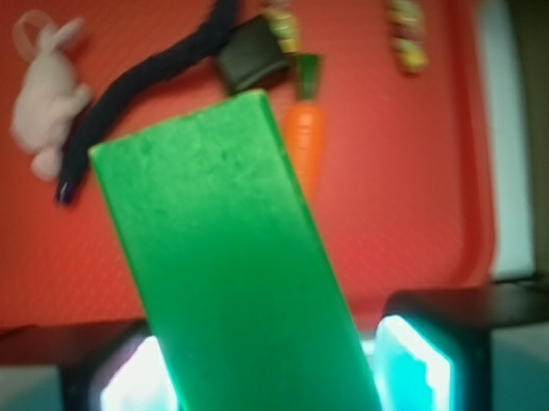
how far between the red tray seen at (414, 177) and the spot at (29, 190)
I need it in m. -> Close to 0.270 metres.
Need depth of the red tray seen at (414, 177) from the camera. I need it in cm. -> Its depth is about 23.9 centimetres.
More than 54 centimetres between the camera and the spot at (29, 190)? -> no
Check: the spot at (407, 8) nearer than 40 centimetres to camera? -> yes
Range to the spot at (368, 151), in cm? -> 23.8 centimetres or so.
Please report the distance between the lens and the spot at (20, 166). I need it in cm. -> I'd say 23.0 centimetres.
